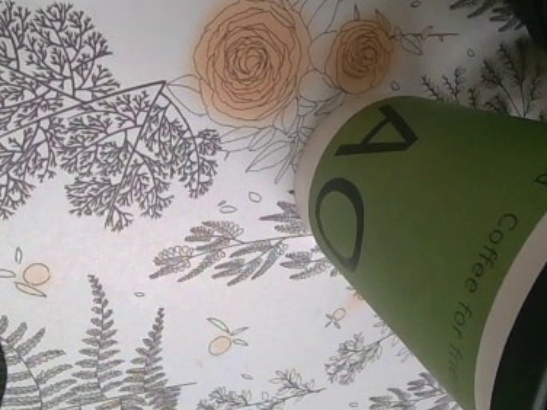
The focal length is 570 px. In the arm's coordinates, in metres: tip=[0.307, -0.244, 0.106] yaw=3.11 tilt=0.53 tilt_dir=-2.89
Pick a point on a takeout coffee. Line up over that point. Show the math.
Takeout coffee: at (437, 252)
Going straight down, the gripper lands at: (127, 172)
Offset right in the picture ≈ 0.050 m
Offset up in the picture ≈ -0.004 m
Picture right, in the arm's axes = (cos(yaw), sin(yaw)) = (cos(3.11), sin(3.11)) = (-1.000, 0.032)
Picture up, in the arm's axes = (-sin(yaw), cos(yaw)) = (-0.032, -1.000)
Move = offset right × picture right + offset up × picture up = 0.050 × (-1.000, 0.032) + (-0.004) × (-0.032, -1.000) = (-0.050, 0.006) m
Goal = tip + move = (0.307, -0.244) + (-0.050, 0.006) = (0.257, -0.238) m
Distance to move = √((-0.050)² + 0.006²) = 0.050 m
Lined up to begin with (within 0.02 m)? 0.050 ≥ 0.02, so no
